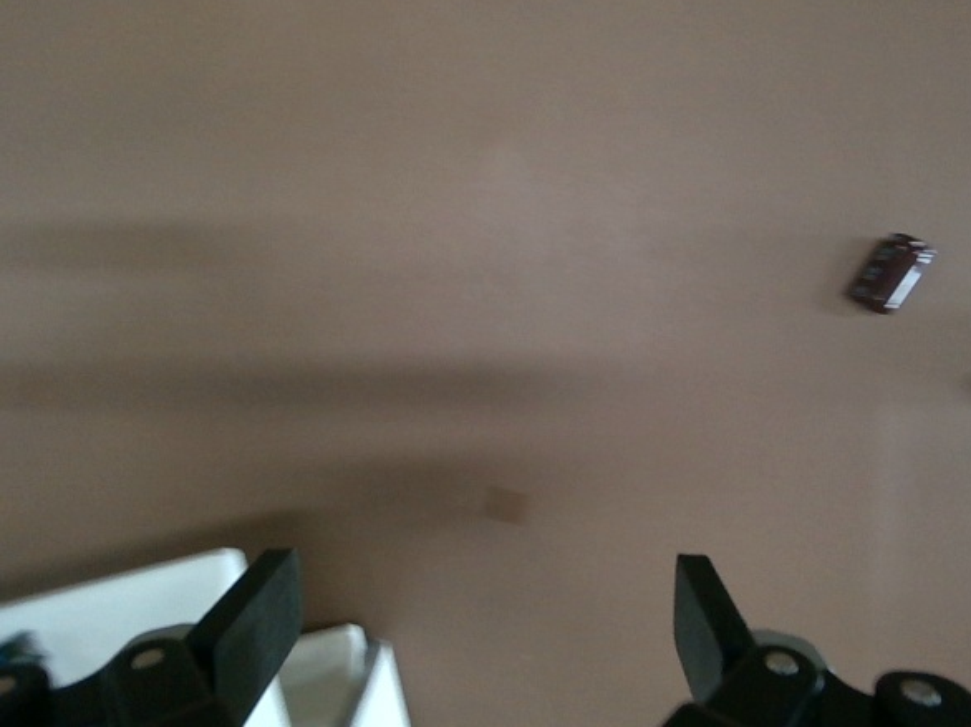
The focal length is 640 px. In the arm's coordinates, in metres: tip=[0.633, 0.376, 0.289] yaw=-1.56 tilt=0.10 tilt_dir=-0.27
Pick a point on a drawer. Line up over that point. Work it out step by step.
Drawer: pixel (148, 603)
Where the gripper would land: (504, 407)
Error right in the picture ≈ -0.173 m
Error up in the picture ≈ -0.072 m
Picture right, in the arm's axes = (cos(yaw), sin(yaw)) = (cos(-1.56), sin(-1.56)) = (0.011, -1.000)
Picture up, in the arm's axes = (-sin(yaw), cos(yaw)) = (1.000, 0.011)
Move = error right × picture right + error up × picture up = -0.173 × (0.011, -1.000) + (-0.072) × (1.000, 0.011) = (-0.074, 0.172) m
Goal = tip + move = (0.633, 0.376) + (-0.074, 0.172) = (0.559, 0.548) m
Length of the move = √((-0.074)² + 0.172²) = 0.187 m
Lined up already (within 0.02 m)? 0.187 ≥ 0.02, so no
